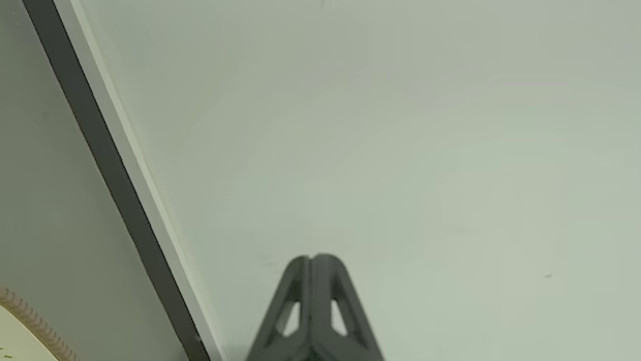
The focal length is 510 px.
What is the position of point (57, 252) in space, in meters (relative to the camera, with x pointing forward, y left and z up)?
(0.651, 0.353, -0.095)

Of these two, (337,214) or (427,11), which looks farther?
(337,214)

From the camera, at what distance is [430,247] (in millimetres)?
732

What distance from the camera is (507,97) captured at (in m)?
0.64

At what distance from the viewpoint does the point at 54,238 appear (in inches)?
25.49

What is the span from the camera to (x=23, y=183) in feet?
2.00

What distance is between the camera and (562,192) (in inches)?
24.27

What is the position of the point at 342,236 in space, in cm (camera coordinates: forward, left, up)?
(77.8, -3.5, -8.7)

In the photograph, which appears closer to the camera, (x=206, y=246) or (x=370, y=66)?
(x=370, y=66)

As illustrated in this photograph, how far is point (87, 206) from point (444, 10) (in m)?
0.54

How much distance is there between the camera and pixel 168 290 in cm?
85.3

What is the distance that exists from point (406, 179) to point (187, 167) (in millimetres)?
318

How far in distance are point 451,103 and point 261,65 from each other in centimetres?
24.0

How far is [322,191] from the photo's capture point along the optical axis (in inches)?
29.39

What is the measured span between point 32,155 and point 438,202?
0.55 metres

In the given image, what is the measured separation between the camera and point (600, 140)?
0.60 meters

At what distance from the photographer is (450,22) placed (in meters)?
0.60

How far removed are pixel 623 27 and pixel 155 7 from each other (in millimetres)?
534

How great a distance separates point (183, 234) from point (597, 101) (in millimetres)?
614

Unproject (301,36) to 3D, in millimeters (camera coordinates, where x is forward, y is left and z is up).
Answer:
(622, 23, 168)
